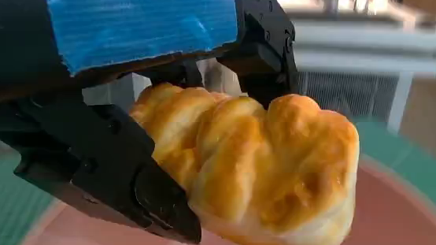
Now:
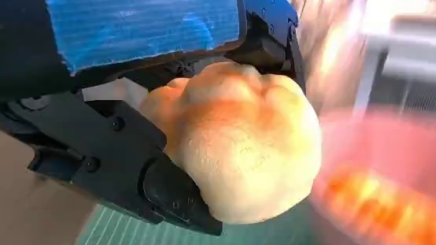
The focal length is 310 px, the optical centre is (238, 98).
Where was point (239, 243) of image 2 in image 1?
out of view
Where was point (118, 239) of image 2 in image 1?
out of view
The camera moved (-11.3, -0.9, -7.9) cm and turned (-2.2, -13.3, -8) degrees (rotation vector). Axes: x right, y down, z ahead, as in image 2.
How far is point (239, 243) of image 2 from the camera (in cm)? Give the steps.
In image 1: out of view, so can't triangulate
Estimated depth ≈ 28.2 cm
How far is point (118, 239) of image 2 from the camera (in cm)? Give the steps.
In image 1: out of view, so can't triangulate
Estimated depth ≈ 27.9 cm
